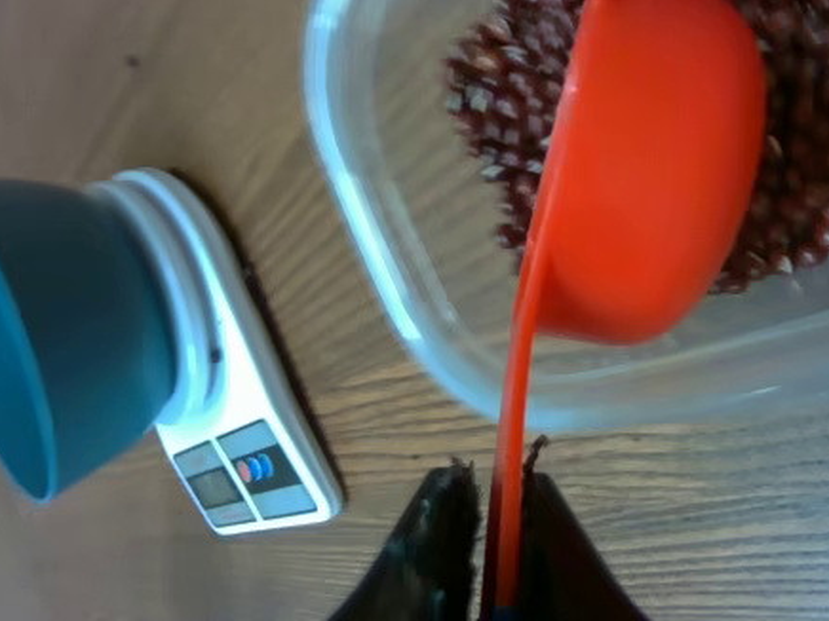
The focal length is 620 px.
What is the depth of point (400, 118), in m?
0.24
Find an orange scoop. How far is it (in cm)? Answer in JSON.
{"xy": [653, 158], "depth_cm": 9.6}
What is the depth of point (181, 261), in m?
0.30
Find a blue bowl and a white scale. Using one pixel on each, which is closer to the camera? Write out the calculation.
Blue bowl: pixel (40, 287), depth ≈ 25.1 cm
White scale: pixel (238, 441), depth ≈ 33.2 cm
Comparison: 25.1 < 33.2
Closer to the camera: blue bowl
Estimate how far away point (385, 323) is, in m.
0.27
